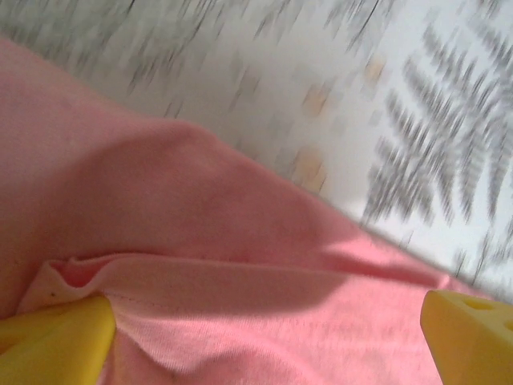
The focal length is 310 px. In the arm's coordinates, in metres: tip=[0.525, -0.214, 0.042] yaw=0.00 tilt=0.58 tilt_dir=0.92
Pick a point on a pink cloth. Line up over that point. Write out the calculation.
Pink cloth: at (236, 280)
Spot straight below the gripper: (253, 296)
Error right in the image ≈ -0.006 m
Error up in the image ≈ 0.006 m
Image right, in the arm's axes = (cos(yaw), sin(yaw)) = (cos(0.00), sin(0.00)) = (1.000, 0.000)
Image up, in the arm's axes = (-sin(yaw), cos(yaw)) = (0.000, 1.000)
Move = error right × image right + error up × image up = -0.006 × (1.000, 0.000) + 0.006 × (0.000, 1.000) = (-0.006, 0.006) m
Target = tip + move = (0.525, -0.214) + (-0.006, 0.006) = (0.519, -0.208) m
Length of the move = √((-0.006)² + 0.006²) = 0.008 m
Lined up before the move (within 0.02 m)? 0.008 < 0.02, so yes
